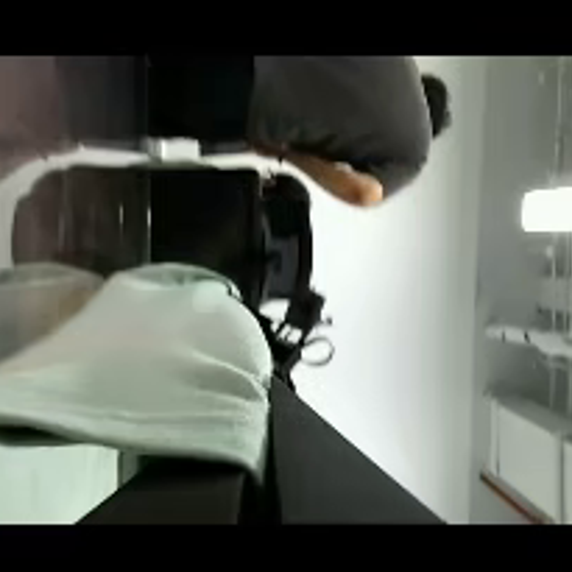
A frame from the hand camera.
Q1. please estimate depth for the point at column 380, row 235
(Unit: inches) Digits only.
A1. 160.4

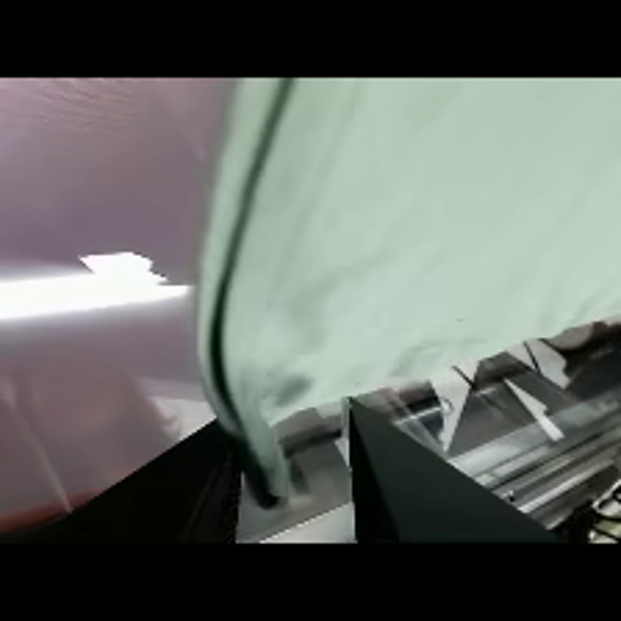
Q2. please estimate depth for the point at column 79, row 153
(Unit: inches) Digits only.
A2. 5.6

